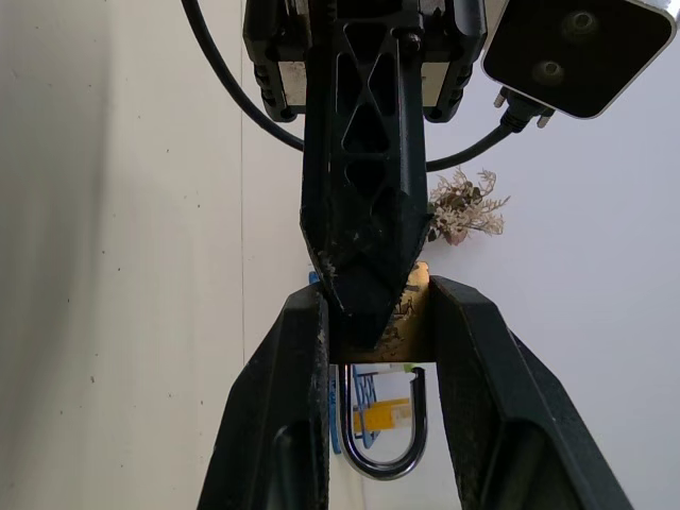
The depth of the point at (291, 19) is 10.5 cm.
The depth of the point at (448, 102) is 13.4 cm.
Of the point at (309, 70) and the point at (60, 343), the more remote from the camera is the point at (60, 343).
